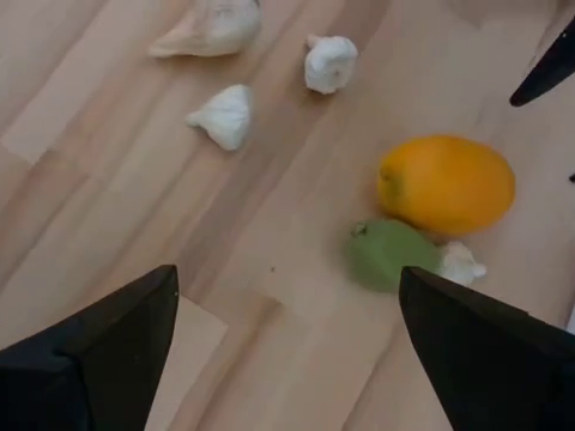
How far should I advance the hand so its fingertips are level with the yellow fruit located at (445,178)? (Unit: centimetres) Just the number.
10.7
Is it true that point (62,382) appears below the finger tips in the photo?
yes
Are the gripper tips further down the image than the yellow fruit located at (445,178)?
yes
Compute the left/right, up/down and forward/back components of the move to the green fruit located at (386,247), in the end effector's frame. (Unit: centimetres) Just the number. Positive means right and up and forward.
[5.7, -3.0, 9.5]
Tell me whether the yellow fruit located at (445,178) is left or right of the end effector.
right
